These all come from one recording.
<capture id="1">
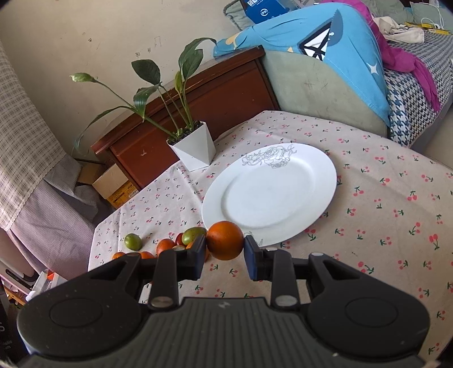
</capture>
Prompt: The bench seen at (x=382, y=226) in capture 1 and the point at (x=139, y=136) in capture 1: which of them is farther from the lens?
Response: The point at (x=139, y=136) in capture 1

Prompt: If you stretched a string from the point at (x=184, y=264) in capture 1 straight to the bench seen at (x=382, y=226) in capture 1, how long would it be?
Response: 0.208 m

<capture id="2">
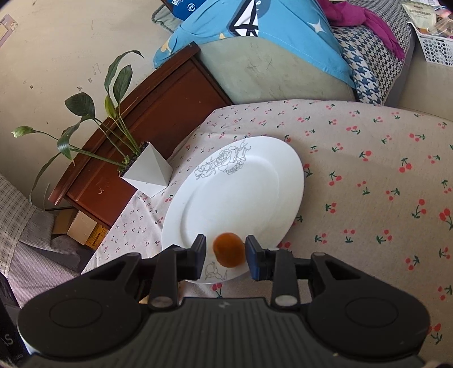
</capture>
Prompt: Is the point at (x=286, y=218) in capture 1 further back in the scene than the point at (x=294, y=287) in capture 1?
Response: Yes

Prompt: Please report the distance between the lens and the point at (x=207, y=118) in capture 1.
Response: 0.505 m

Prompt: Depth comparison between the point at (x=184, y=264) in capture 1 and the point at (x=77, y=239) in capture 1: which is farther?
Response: The point at (x=77, y=239) in capture 1

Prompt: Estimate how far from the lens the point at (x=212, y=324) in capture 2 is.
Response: 0.048 m

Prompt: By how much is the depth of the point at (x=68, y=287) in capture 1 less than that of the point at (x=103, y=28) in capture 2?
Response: 0.491 m

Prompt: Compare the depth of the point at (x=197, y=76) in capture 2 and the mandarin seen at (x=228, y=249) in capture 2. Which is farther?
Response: The point at (x=197, y=76) in capture 2

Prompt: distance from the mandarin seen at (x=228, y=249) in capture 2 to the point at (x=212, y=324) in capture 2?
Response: 0.087 m

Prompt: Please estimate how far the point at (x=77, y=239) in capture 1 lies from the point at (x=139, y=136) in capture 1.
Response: 0.386 m

